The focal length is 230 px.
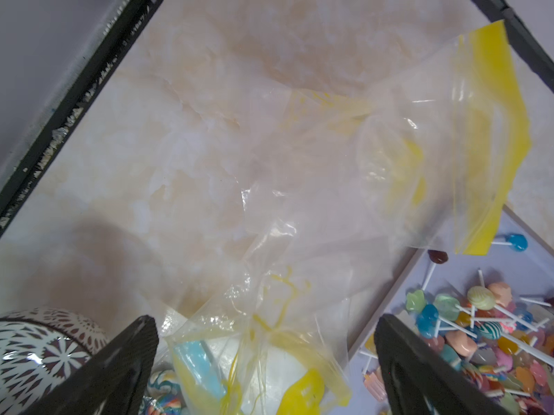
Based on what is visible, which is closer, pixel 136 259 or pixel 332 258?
pixel 136 259

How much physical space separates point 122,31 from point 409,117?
25.0 centimetres

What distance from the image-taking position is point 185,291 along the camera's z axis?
199 mm

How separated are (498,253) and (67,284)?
398 mm

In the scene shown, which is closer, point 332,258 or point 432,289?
point 332,258

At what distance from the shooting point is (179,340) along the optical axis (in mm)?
202

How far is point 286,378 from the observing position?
0.224m

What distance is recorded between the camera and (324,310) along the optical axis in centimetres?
22.2

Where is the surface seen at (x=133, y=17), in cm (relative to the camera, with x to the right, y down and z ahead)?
(-11.3, -14.0, 17.1)

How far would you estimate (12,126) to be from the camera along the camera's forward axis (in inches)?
6.50

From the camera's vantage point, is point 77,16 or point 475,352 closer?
point 77,16

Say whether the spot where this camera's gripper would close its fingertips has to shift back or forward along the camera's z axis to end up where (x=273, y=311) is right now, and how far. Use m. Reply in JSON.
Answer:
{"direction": "forward", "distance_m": 0.118}

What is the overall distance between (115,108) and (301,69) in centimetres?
15.4

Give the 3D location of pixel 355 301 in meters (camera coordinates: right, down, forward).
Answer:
(0.073, 0.082, 0.226)

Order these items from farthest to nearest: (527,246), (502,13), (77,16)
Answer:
(527,246) > (502,13) > (77,16)

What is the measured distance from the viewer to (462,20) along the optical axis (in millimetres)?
216

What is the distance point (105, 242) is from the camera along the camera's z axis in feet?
0.604

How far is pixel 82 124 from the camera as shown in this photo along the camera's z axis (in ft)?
0.566

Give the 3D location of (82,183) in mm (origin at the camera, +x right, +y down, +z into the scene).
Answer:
(-157, -18, 177)

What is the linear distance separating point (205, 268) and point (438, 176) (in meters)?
0.227

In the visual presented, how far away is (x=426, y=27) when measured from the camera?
211 millimetres

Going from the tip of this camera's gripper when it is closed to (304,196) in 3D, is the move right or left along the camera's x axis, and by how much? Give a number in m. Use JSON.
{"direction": "right", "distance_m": 0.030}

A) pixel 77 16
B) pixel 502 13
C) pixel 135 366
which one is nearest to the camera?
pixel 135 366

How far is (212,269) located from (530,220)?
0.316 metres

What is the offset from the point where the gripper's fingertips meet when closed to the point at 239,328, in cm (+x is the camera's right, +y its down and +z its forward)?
(-2.8, 5.4, 11.5)

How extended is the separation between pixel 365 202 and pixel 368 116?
0.235 ft

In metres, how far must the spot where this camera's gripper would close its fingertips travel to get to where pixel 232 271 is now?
0.113
